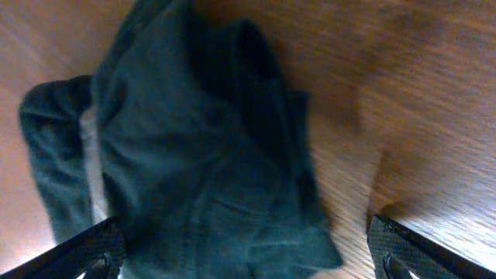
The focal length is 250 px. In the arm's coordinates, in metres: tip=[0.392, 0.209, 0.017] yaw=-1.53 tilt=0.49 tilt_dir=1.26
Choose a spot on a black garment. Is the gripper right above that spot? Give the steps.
Black garment: pixel (207, 171)
Going straight down, the gripper lands at: (247, 228)
Error right in the picture ~ -0.015 m
Error up in the picture ~ 0.022 m
Picture right, in the arm's axes = (cos(yaw), sin(yaw)) = (cos(-1.53), sin(-1.53)) = (0.041, -0.999)
Picture up, in the arm's axes = (-sin(yaw), cos(yaw)) = (0.999, 0.041)
Move = error right * picture right + error up * picture up = -0.015 * (0.041, -0.999) + 0.022 * (0.999, 0.041) = (0.021, 0.016) m
Goal = tip + move = (0.392, 0.209) + (0.021, 0.016) = (0.413, 0.225) m
Length of the move = sqrt(0.021**2 + 0.016**2) = 0.026 m
Lined up (within 0.02 m)? 0.026 >= 0.02, so no
